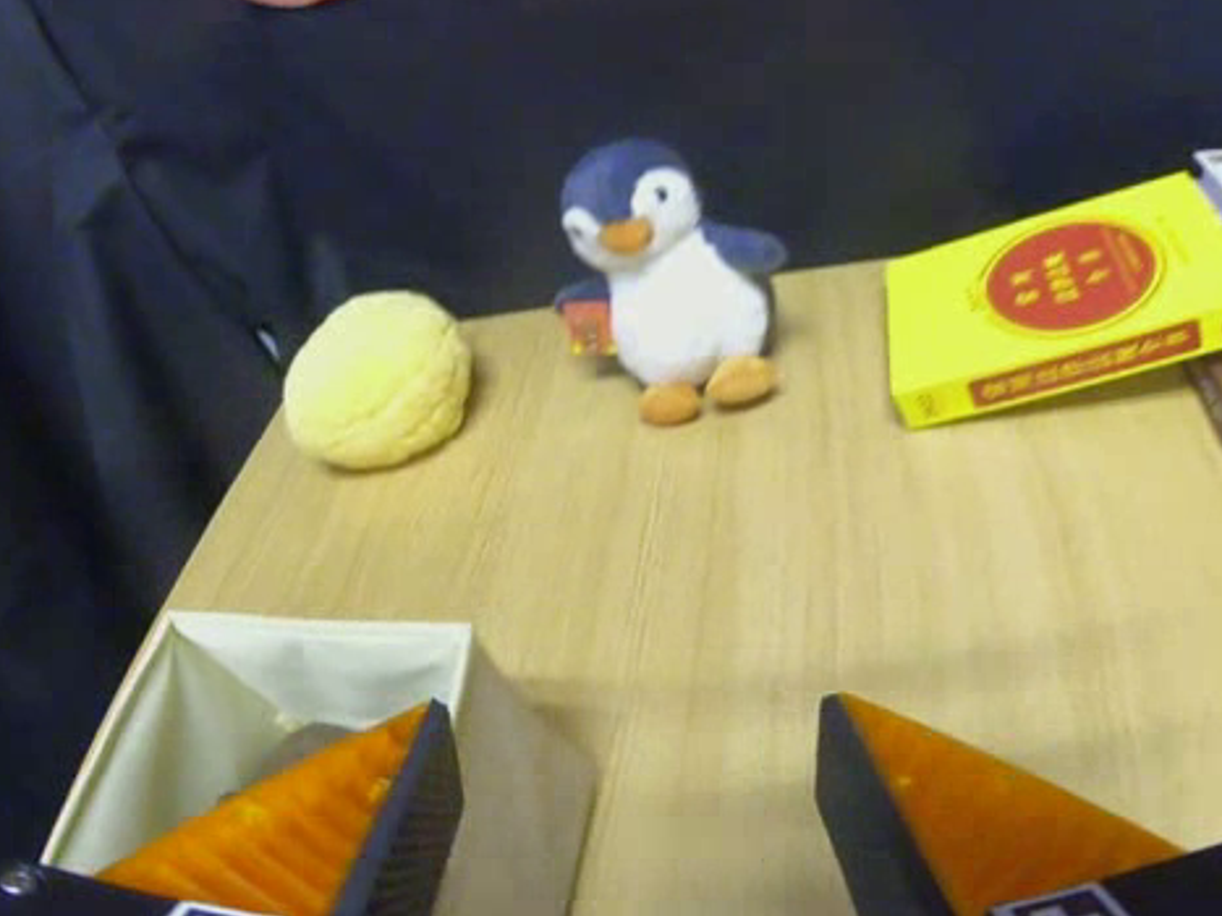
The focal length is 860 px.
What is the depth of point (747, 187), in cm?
81.4
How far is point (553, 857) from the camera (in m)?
0.347
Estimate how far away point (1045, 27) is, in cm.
62.5
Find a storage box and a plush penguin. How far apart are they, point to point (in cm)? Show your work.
Storage box: at (283, 702), depth ~ 43.2 cm
Plush penguin: at (668, 283), depth ~ 62.5 cm
Difference across the image ~ 36.9 cm
Depth difference = 62.5 - 43.2 = 19.3 cm
Total distance = sqrt(difference across the image**2 + depth difference**2) = sqrt(36.9**2 + 19.3**2) = 41.6 cm
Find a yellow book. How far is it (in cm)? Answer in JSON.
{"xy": [1074, 297], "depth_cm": 52.8}
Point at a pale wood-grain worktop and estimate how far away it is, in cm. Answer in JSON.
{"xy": [1016, 571], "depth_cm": 45.3}
